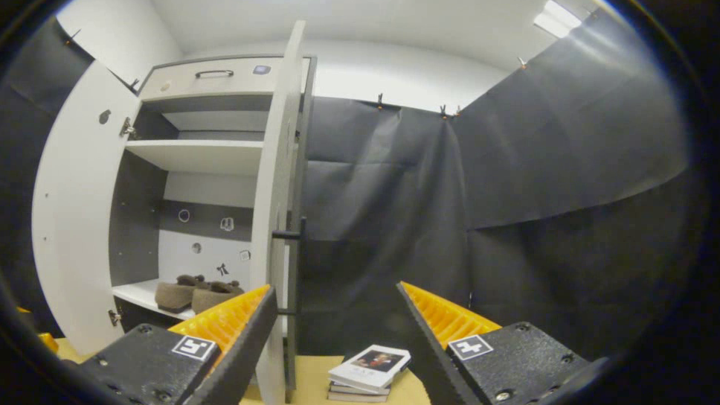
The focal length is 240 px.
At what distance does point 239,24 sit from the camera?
3.967 ft

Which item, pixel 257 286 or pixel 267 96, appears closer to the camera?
pixel 257 286

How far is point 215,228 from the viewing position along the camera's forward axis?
0.648 meters

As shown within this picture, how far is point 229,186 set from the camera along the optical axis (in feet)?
2.239

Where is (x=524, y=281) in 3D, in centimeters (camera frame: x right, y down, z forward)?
(65.5, 34.8, 71.9)

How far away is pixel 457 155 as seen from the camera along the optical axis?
1.104 m

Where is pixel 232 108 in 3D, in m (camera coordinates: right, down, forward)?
(-0.335, -0.287, 0.525)

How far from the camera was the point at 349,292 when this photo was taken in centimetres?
97.5

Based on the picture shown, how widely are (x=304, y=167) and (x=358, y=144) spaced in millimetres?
639

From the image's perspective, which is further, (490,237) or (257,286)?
(490,237)

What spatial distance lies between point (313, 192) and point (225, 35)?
6.076ft

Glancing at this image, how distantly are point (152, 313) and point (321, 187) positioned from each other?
0.867 metres

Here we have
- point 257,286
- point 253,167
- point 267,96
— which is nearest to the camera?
point 257,286

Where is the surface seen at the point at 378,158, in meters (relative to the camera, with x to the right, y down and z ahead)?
(0.091, -0.230, 1.082)

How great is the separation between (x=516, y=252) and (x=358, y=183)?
755mm

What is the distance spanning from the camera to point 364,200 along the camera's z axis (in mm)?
1024

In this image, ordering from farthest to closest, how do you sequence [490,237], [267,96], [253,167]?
[490,237] > [253,167] > [267,96]

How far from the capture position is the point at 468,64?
1.534m

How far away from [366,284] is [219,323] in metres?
0.972

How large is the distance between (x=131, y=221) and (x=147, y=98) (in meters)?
0.402

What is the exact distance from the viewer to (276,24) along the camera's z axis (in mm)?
1295

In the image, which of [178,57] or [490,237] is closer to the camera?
[490,237]

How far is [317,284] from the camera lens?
0.953 meters
